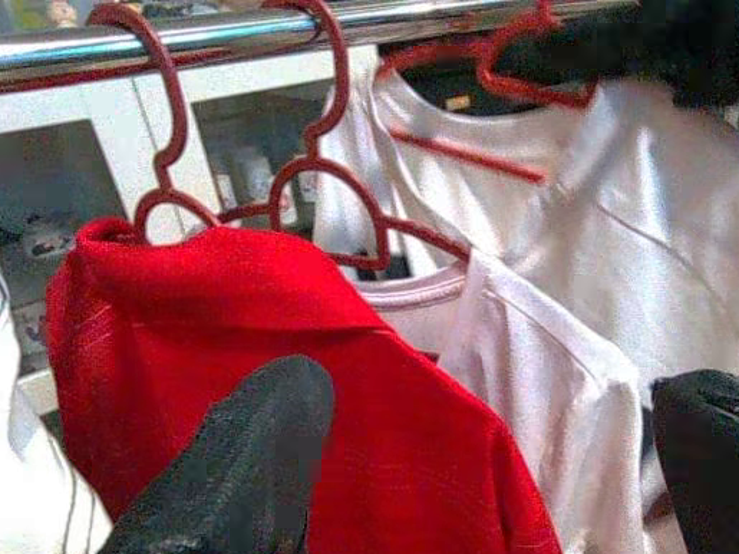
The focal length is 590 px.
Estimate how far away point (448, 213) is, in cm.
37.9
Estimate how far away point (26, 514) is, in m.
0.185
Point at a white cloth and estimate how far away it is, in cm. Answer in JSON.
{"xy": [670, 236], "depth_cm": 30.7}
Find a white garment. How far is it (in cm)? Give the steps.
Position in the image: (561, 386)
Edge pixels: (450, 265), (642, 528)
Span in pixels = sqrt((642 - 450)**2 + (528 - 265)**2) = 326 px
Actual span ~ 17.4 cm
Distance from the camera = focal length * actual span / span in pixels = 590 * 17.4 / 326 = 31.5 cm
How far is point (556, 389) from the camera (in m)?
0.307
